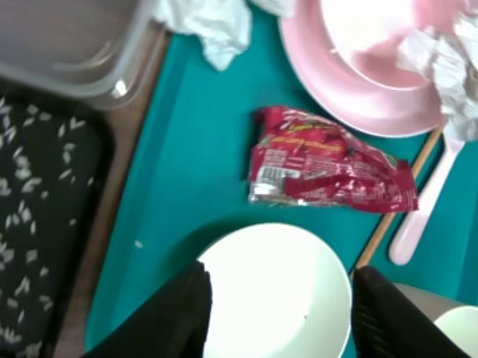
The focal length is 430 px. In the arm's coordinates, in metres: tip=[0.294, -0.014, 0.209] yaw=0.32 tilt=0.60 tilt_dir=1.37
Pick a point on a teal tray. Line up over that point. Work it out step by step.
Teal tray: at (182, 206)
Spot straight below the gripper: (180, 192)
Offset right in the picture: about 0.001 m
Offset up in the picture: about -0.010 m
Picture right, in the arm's axes = (cos(yaw), sin(yaw)) = (cos(0.32), sin(0.32)) = (0.949, 0.315)
Picture up, in the arm's axes = (-sin(yaw), cos(yaw)) = (-0.315, 0.949)
Move = offset right * picture right + offset up * picture up = 0.001 * (0.949, 0.315) + (-0.010) * (-0.315, 0.949) = (0.004, -0.009) m
Goal = tip + move = (0.294, -0.014) + (0.004, -0.009) = (0.298, -0.023) m
Length of the move = sqrt(0.004^2 + (-0.009)^2) = 0.010 m
Lined up already (within 0.02 m)? 0.010 < 0.02, so yes
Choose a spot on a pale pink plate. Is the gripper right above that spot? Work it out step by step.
Pale pink plate: at (391, 114)
Spot straight below the gripper: (180, 192)
Offset right in the picture: about 0.162 m
Offset up in the picture: about 0.061 m
Picture right, in the arm's axes = (cos(yaw), sin(yaw)) = (cos(0.32), sin(0.32)) = (0.949, 0.315)
Picture up, in the arm's axes = (-sin(yaw), cos(yaw)) = (-0.315, 0.949)
Move = offset right * picture right + offset up * picture up = 0.162 * (0.949, 0.315) + 0.061 * (-0.315, 0.949) = (0.135, 0.109) m
Goal = tip + move = (0.294, -0.014) + (0.135, 0.109) = (0.429, 0.095) m
Length of the move = sqrt(0.135^2 + 0.109^2) = 0.174 m
Lined up (within 0.02 m)? 0.174 >= 0.02, so no
